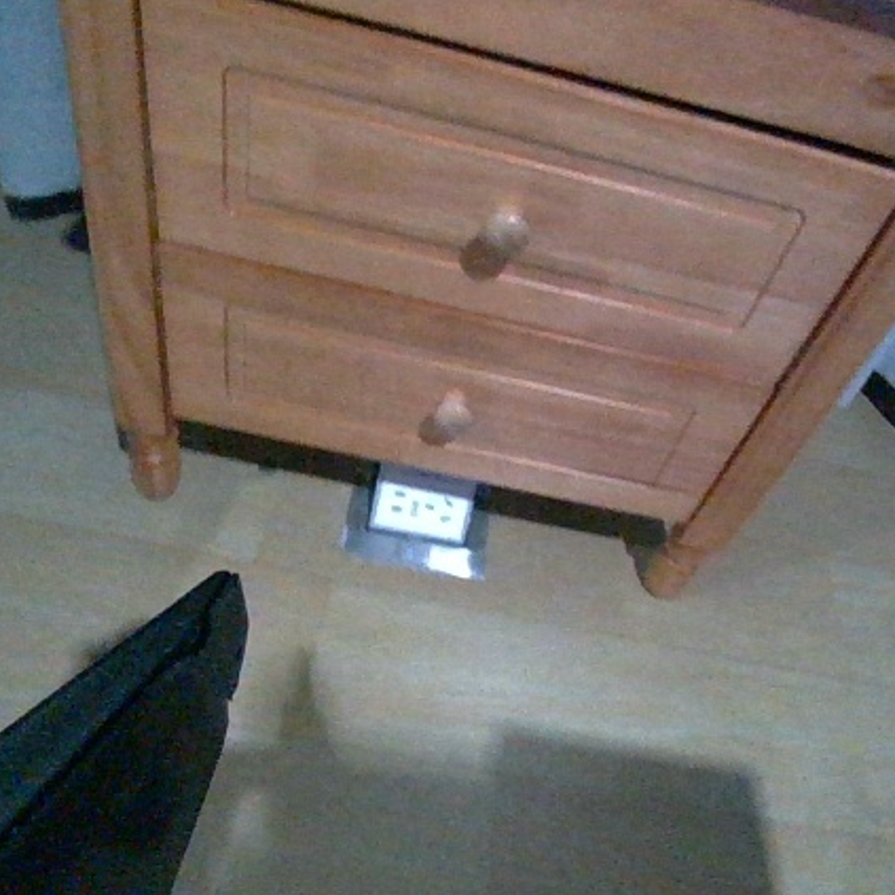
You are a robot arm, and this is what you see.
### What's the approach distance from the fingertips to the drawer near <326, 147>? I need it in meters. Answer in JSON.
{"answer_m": 0.349}

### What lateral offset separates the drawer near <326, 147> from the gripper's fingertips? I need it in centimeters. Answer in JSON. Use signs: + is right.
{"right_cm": -9.4}

